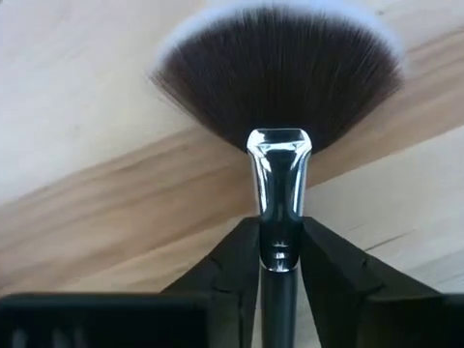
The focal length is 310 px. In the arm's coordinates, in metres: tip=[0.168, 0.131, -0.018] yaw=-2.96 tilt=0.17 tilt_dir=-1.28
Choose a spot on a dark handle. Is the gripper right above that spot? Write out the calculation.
Dark handle: at (278, 302)
Going straight down, the gripper lands at: (281, 231)
Error right in the picture ≈ -0.001 m
Error up in the picture ≈ -0.020 m
Picture right, in the arm's axes = (cos(yaw), sin(yaw)) = (cos(-2.96), sin(-2.96)) = (-0.984, -0.181)
Picture up, in the arm's axes = (-sin(yaw), cos(yaw)) = (0.181, -0.984)
Move = error right × picture right + error up × picture up = -0.001 × (-0.984, -0.181) + (-0.020) × (0.181, -0.984) = (-0.003, 0.020) m
New position = tip + move = (0.168, 0.131) + (-0.003, 0.020) = (0.165, 0.151) m
Distance to move = √((-0.003)² + 0.020²) = 0.02022 m
Lined up (within 0.02 m)? 0.02022 ≥ 0.02, so no
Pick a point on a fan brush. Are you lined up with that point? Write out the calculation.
Fan brush: at (278, 87)
Going straight down, the gripper lands at: (281, 231)
Error right in the picture ≈ -0.002 m
Error up in the picture ≈ 0.047 m
Picture right, in the arm's axes = (cos(yaw), sin(yaw)) = (cos(-2.96), sin(-2.96)) = (-0.984, -0.181)
Picture up, in the arm's axes = (-sin(yaw), cos(yaw)) = (0.181, -0.984)
Move = error right × picture right + error up × picture up = -0.002 × (-0.984, -0.181) + 0.047 × (0.181, -0.984) = (0.010, -0.046) m
New position = tip + move = (0.168, 0.131) + (0.010, -0.046) = (0.178, 0.085) m
Distance to move = √(0.010² + (-0.046)²) = 0.047 m
Lined up (within 0.02 m)? 0.047 ≥ 0.02, so no
